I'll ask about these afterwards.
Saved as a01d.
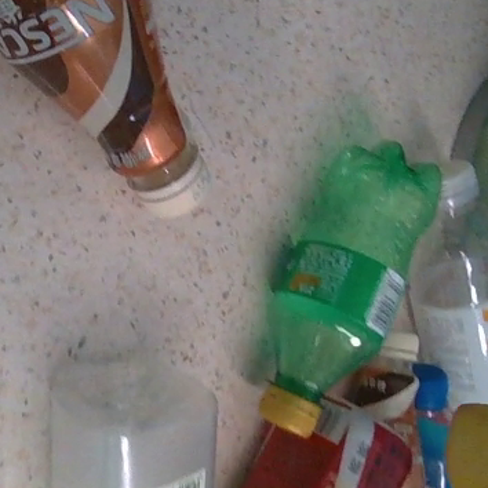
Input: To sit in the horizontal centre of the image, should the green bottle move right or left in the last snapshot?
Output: Left
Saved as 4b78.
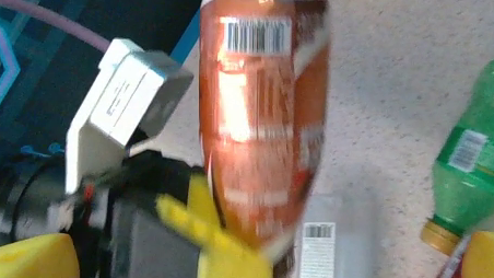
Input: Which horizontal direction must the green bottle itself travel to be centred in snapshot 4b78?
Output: Left
